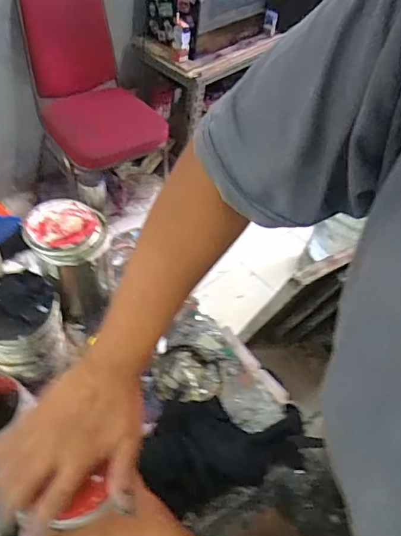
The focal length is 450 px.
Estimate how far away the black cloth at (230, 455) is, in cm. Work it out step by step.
Edge pixels: (140, 474), (300, 410)
Real span ≈ 22.6 cm
Apparent span = √((300 − 140)² + (474 − 410)²) = 172 px
Distance from the camera = focal length × real span / apparent span = 450 × 22.6 / 172 = 59.1 cm
